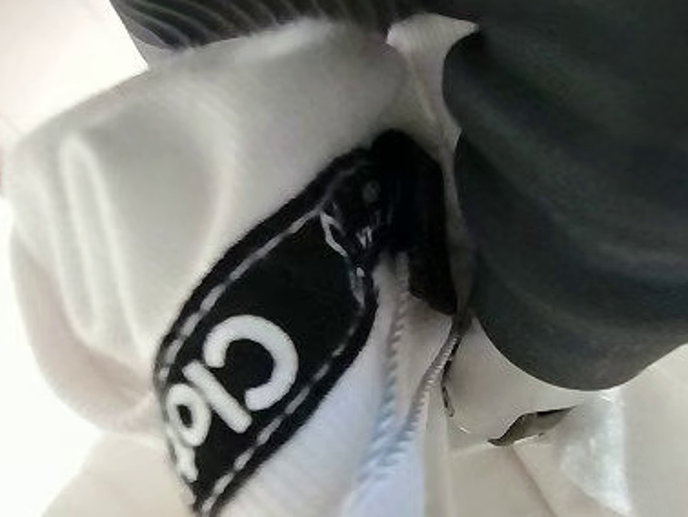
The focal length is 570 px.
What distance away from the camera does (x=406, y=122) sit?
66 millimetres

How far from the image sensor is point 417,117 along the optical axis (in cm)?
6.6

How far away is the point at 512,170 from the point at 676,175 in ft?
0.048

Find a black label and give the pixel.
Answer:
[244,399]

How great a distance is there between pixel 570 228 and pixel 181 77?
0.138ft

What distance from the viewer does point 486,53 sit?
0.190 feet

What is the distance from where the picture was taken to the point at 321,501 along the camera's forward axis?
0.194 ft

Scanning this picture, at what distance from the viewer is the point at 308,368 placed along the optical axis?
60 mm

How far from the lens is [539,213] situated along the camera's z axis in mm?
60

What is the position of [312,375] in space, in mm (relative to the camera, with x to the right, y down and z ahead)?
(-3, 13, 60)

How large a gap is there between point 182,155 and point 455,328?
0.038 metres

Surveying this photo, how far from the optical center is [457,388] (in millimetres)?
79

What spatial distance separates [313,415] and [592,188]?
3.6 centimetres

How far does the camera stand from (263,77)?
0.200 ft

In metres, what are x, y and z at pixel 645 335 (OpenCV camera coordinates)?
(0.034, 0.009, 0.062)
